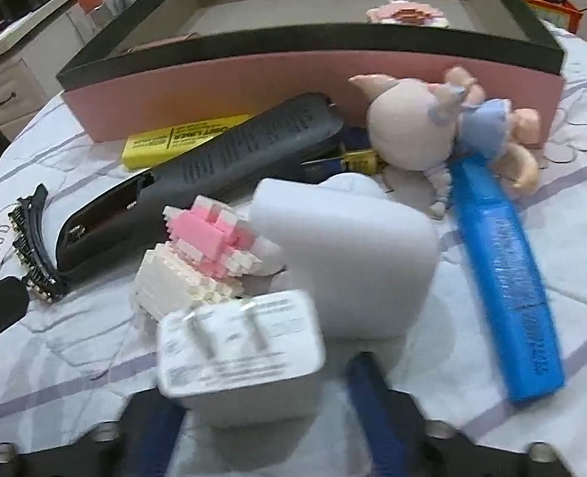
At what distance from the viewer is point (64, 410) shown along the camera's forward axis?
0.395ft

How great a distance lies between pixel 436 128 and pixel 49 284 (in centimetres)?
18.6

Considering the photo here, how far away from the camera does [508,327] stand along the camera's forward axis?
10.6 centimetres

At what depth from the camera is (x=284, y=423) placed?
0.364 feet

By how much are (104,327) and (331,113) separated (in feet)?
0.430

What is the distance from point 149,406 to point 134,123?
0.179m

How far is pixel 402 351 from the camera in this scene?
0.119 meters

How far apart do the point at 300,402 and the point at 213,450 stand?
1.55 inches

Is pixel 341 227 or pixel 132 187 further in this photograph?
pixel 132 187

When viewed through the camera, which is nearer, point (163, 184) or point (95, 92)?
point (163, 184)

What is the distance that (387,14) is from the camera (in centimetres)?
20.3

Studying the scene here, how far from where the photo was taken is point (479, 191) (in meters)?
0.137

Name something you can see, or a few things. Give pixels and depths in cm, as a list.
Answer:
- yellow marker box (181, 140): 18.7 cm
- remote control (217, 169): 14.6 cm
- white charger (244, 358): 8.2 cm

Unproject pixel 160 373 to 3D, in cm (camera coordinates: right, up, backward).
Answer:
(-3.2, -3.3, -8.2)

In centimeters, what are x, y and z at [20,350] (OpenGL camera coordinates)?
(-13.4, -5.3, -13.9)

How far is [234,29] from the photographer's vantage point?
28.2 cm

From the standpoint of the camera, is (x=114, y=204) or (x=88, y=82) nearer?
(x=114, y=204)

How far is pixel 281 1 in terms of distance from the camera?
30.6cm
